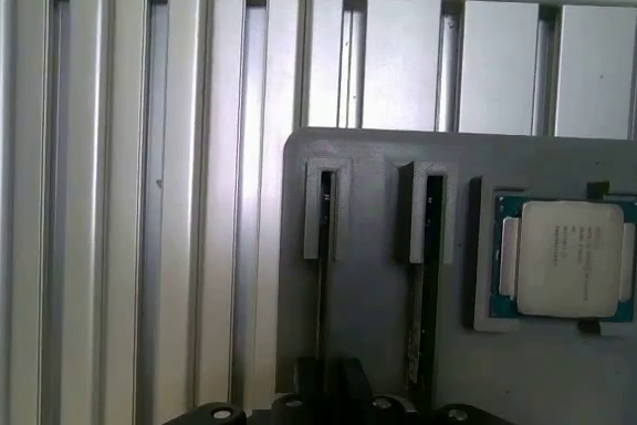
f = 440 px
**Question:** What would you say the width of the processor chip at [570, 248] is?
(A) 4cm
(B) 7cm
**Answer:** A

